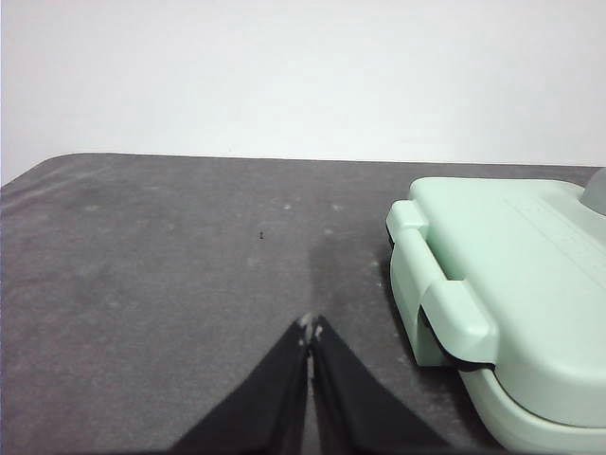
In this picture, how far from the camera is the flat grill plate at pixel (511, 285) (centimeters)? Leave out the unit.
25
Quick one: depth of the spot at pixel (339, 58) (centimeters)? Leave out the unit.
65
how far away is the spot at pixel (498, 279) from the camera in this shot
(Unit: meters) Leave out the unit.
0.25
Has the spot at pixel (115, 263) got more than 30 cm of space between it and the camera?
Yes.
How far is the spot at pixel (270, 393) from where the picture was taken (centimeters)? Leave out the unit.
8
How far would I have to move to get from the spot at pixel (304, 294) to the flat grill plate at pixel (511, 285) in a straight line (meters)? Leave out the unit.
0.18
